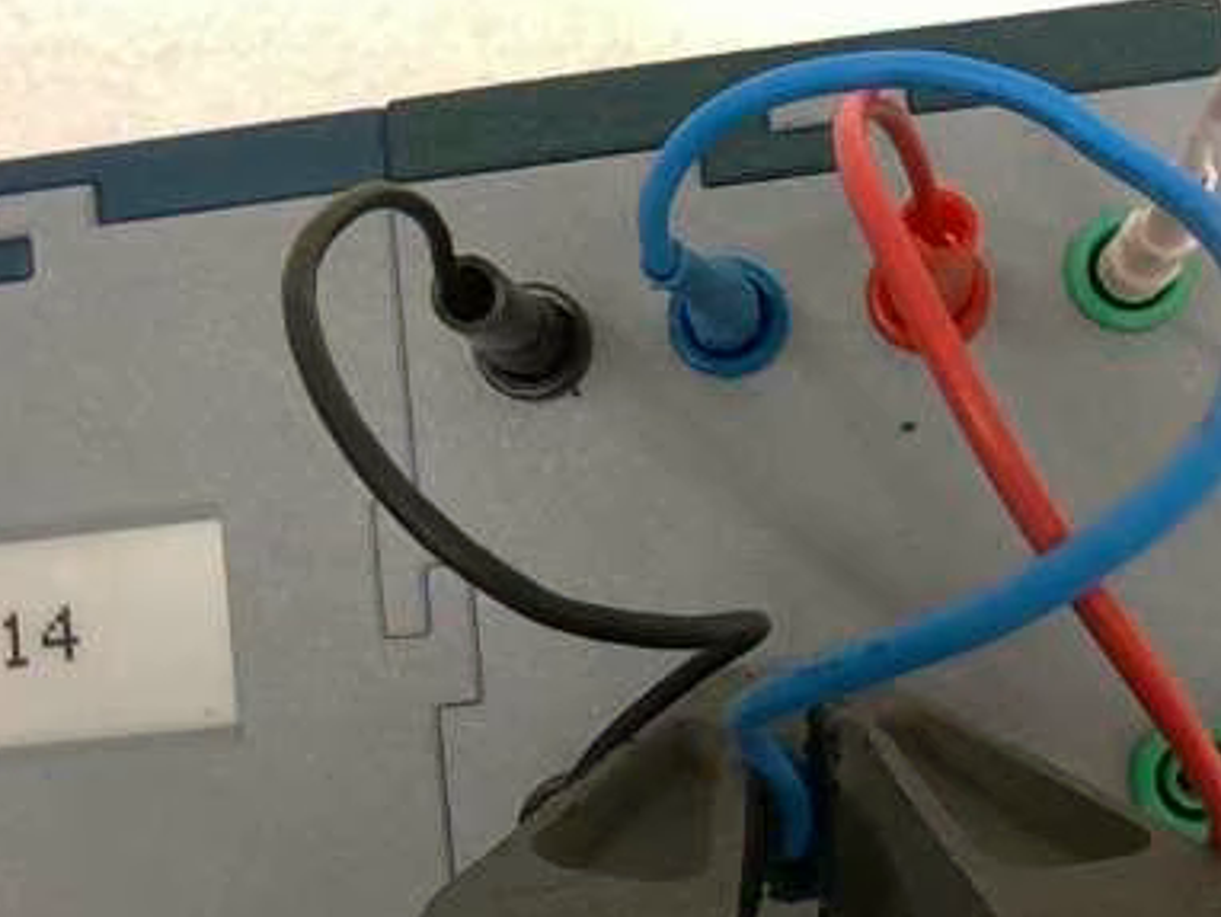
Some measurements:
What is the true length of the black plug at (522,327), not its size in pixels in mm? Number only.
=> 18
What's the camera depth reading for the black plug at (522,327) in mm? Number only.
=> 137
